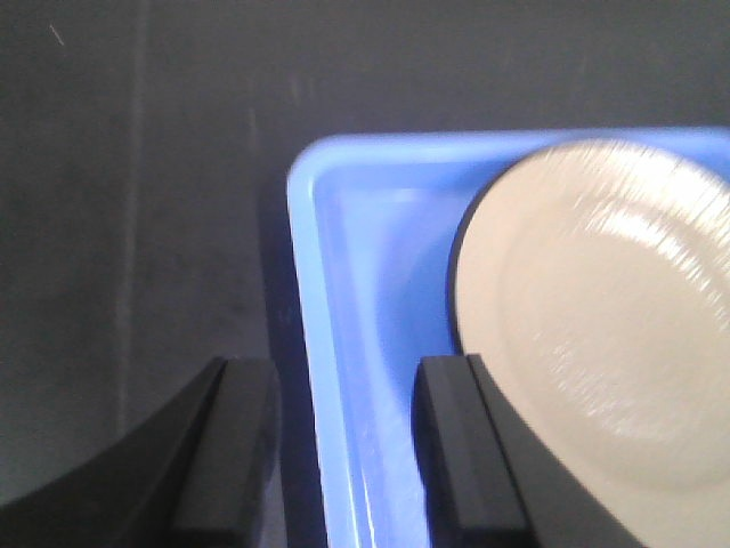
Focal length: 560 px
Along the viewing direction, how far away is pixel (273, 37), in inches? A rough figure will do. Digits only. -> 16
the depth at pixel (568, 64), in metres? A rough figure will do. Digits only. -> 0.45
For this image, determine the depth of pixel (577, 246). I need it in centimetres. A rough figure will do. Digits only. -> 34
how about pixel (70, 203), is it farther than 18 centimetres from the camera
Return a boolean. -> true
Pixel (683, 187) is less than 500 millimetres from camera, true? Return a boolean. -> true
